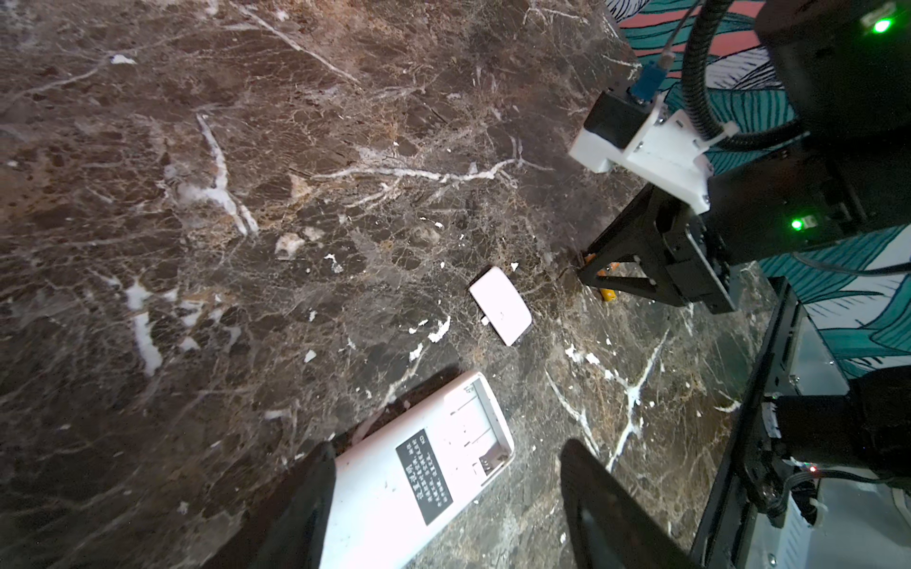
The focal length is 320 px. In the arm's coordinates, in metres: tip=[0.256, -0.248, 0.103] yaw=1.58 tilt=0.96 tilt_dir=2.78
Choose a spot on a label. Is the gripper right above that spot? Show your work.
Label: pixel (415, 451)
Spot straight below the gripper: (371, 444)
Error right in the image ≈ 0.023 m
Error up in the image ≈ -0.004 m
Image right, in the arm's axes = (cos(yaw), sin(yaw)) = (cos(1.58), sin(1.58)) = (-0.009, 1.000)
Image up, in the arm's axes = (-sin(yaw), cos(yaw)) = (-1.000, -0.009)
Move = error right × image right + error up × image up = 0.023 × (-0.009, 1.000) + (-0.004) × (-1.000, -0.009) = (0.004, 0.023) m
New position = tip + move = (0.256, -0.248) + (0.004, 0.023) = (0.260, -0.225) m
Length of the move = √(0.004² + 0.023²) = 0.023 m
Lined up (within 0.02 m)? 0.023 ≥ 0.02, so no
